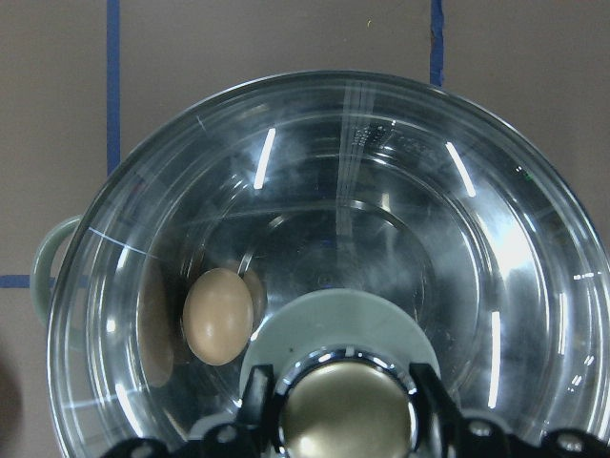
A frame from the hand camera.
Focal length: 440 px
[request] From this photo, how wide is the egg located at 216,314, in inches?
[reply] 1.6in.
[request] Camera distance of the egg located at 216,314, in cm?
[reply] 26.0cm.
